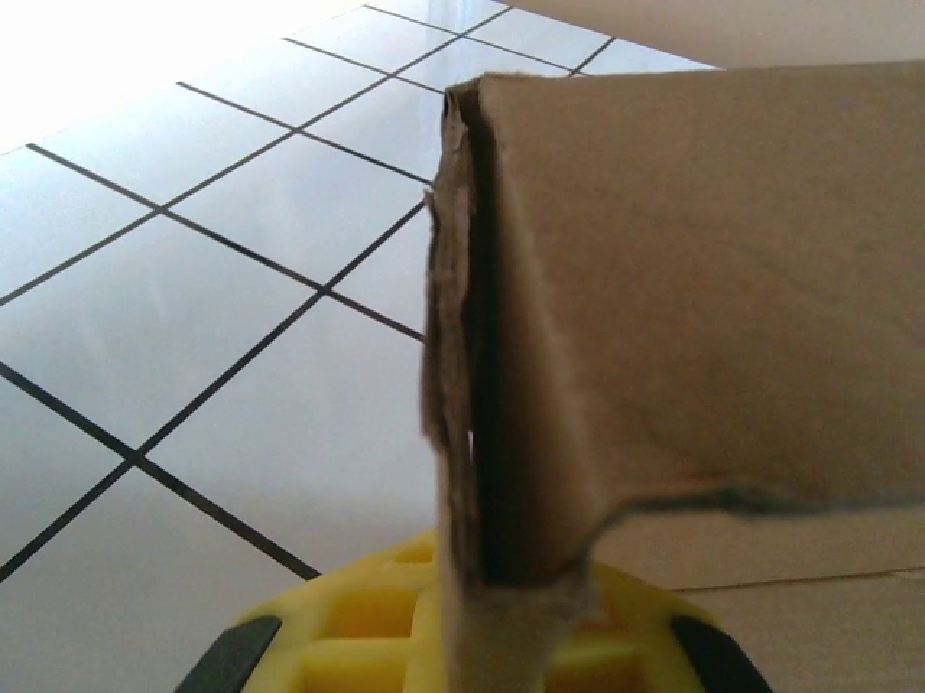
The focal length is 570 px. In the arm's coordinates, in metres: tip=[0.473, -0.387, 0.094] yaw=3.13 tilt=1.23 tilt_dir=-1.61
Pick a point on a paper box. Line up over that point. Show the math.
Paper box: pixel (694, 288)
Spot straight below the gripper: (468, 557)
Gap right in the picture ≈ 0.011 m
Gap up in the picture ≈ -0.007 m (measured in the arm's xy plane; from this camera angle, the point appears above the landing spot)
Picture right, in the arm's axes = (cos(yaw), sin(yaw)) = (cos(3.13), sin(3.13)) = (-1.000, 0.012)
Picture up, in the arm's axes = (-sin(yaw), cos(yaw)) = (-0.012, -1.000)
Move = gap right × picture right + gap up × picture up = 0.011 × (-1.000, 0.012) + (-0.007) × (-0.012, -1.000) = (-0.011, 0.007) m
Goal = tip + move = (0.473, -0.387) + (-0.011, 0.007) = (0.462, -0.380) m
Length of the move = √((-0.011)² + 0.007²) = 0.013 m
Lined up already (within 0.02 m)? 0.013 < 0.02, so yes
